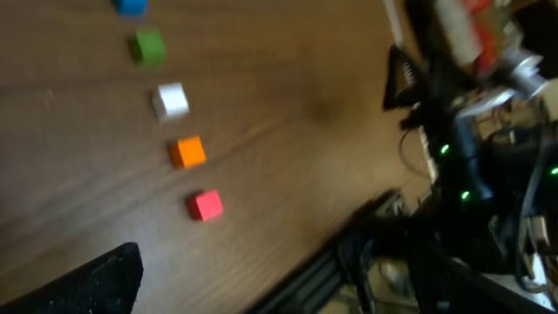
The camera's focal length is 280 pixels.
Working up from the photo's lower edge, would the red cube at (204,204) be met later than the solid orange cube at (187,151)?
no

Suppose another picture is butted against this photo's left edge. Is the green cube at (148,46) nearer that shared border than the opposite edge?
yes

